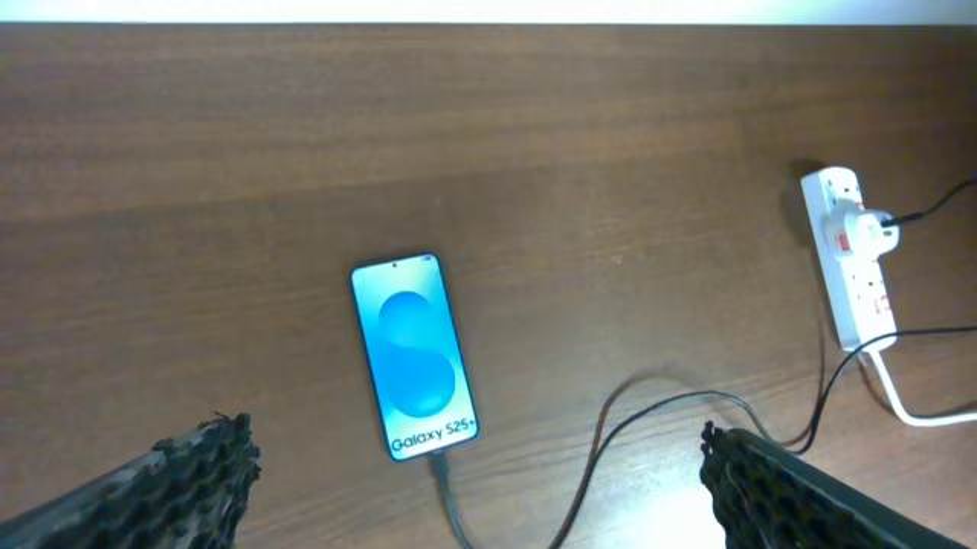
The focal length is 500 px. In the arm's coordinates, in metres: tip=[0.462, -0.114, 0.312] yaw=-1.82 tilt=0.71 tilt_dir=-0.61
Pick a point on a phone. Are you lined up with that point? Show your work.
Phone: pixel (425, 403)
Spot straight below the gripper: (372, 391)
Error right in the picture ≈ 0.042 m
Error up in the picture ≈ -0.008 m
Picture right, in the arm's axes = (cos(yaw), sin(yaw)) = (cos(-1.82), sin(-1.82)) = (-0.247, -0.969)
Picture up, in the arm's axes = (-sin(yaw), cos(yaw)) = (0.969, -0.247)
Move = error right × picture right + error up × picture up = 0.042 × (-0.247, -0.969) + (-0.008) × (0.969, -0.247) = (-0.018, -0.039) m
New position = tip + move = (0.462, -0.114) + (-0.018, -0.039) = (0.444, -0.153) m
Distance to move = √((-0.018)² + (-0.039)²) = 0.043 m
Lined up (within 0.02 m)? 0.043 ≥ 0.02, so no
